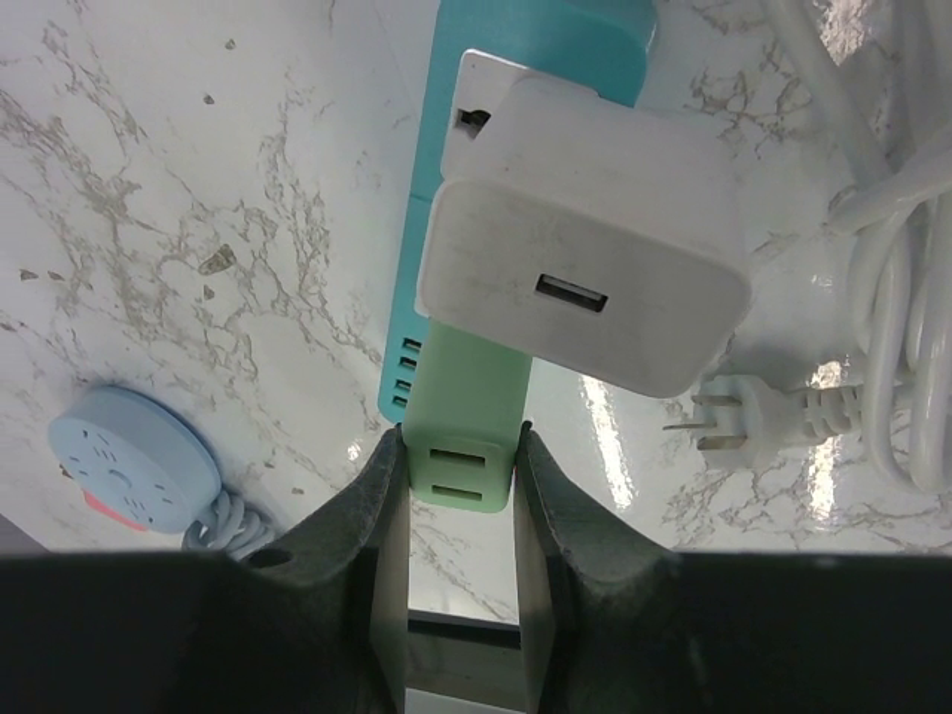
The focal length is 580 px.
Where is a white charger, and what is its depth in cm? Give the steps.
Pixel: (586, 238)
Opposite edges: (445, 181), (750, 289)
Apparent size = sqrt((750 - 445)**2 + (289 - 181)**2) = 324 px
Actual size ~ 5.1 cm
Depth = focal length * actual size / apparent size = 580 * 5.1 / 324 = 9.1 cm
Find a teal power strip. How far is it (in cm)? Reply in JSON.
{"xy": [589, 43], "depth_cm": 12.2}
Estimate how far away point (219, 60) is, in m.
0.184
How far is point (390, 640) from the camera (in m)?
0.089
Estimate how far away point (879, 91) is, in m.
0.139
